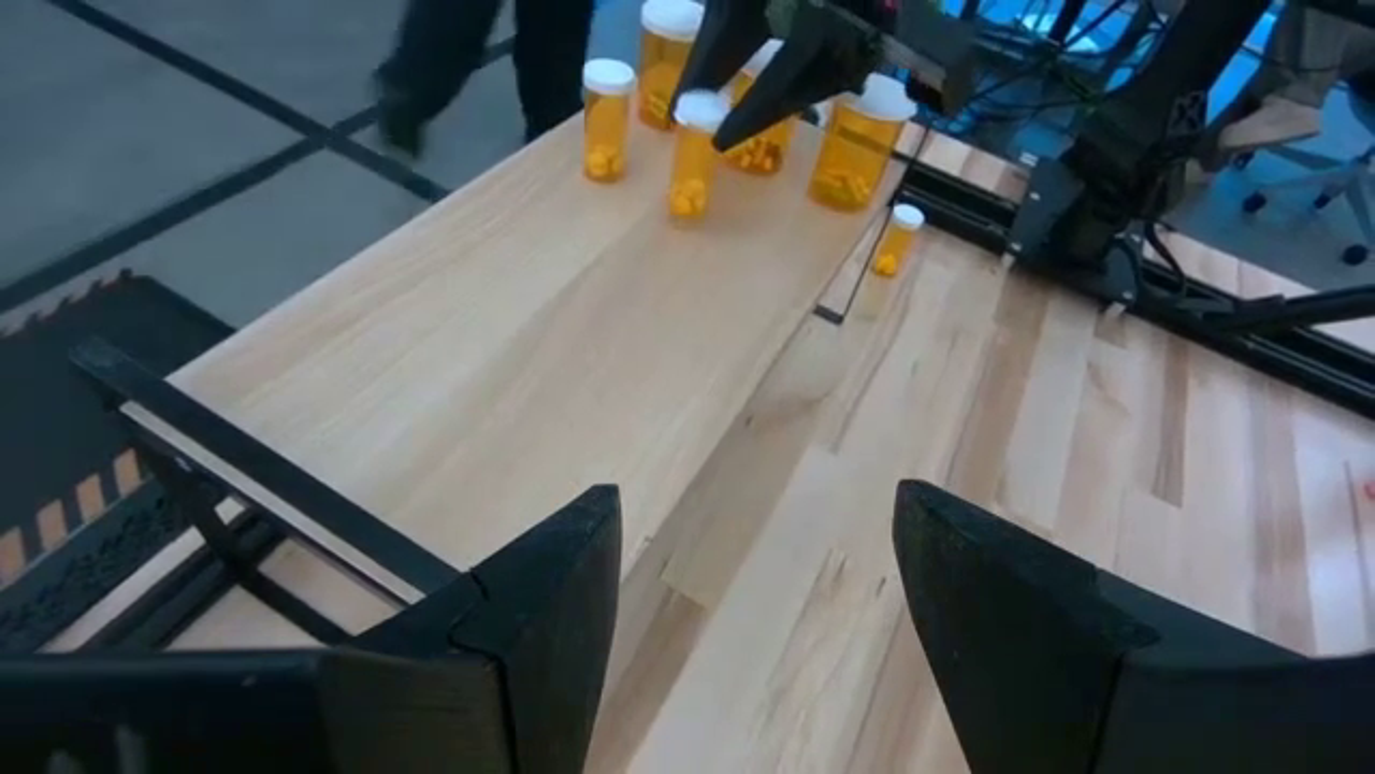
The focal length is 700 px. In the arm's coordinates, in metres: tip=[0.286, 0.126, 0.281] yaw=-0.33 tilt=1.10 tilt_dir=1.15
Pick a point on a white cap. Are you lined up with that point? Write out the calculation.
White cap: pixel (609, 76)
Where the gripper would land, going straight down: below the image
Gap right in the image ≈ -0.045 m
Gap up in the image ≈ 0.303 m
Image right, in the arm's axes = (cos(yaw), sin(yaw)) = (cos(-0.33), sin(-0.33)) = (0.946, -0.324)
Image up, in the arm's axes = (-sin(yaw), cos(yaw)) = (0.324, 0.946)
Move = gap right × image right + gap up × image up = -0.045 × (0.946, -0.324) + 0.303 × (0.324, 0.946) = (0.056, 0.301) m
Goal = tip + move = (0.286, 0.126) + (0.056, 0.301) = (0.342, 0.427) m
Length of the move = √(0.056² + 0.301²) = 0.306 m
Lined up (within 0.02 m)? 0.306 ≥ 0.02, so no
